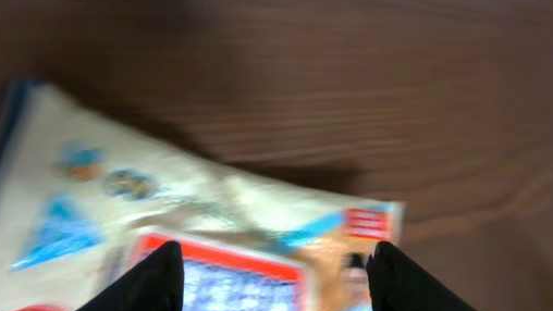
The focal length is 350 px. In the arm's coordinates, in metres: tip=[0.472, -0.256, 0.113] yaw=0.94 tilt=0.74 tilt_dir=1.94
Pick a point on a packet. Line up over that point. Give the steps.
Packet: pixel (100, 193)
Going straight down, the gripper lands at: (197, 232)
Error right in the image ≈ -0.042 m
Error up in the image ≈ 0.017 m
Image right, in the arm's axes = (cos(yaw), sin(yaw)) = (cos(0.94), sin(0.94)) = (0.590, 0.808)
Image up, in the arm's axes = (-sin(yaw), cos(yaw)) = (-0.808, 0.590)
Move = error right × image right + error up × image up = -0.042 × (0.590, 0.808) + 0.017 × (-0.808, 0.590) = (-0.039, -0.024) m
New position = tip + move = (0.472, -0.256) + (-0.039, -0.024) = (0.433, -0.280) m
Distance to move = √((-0.039)² + (-0.024)²) = 0.046 m
Lined up before the move (within 0.02 m)? 0.046 ≥ 0.02, so no
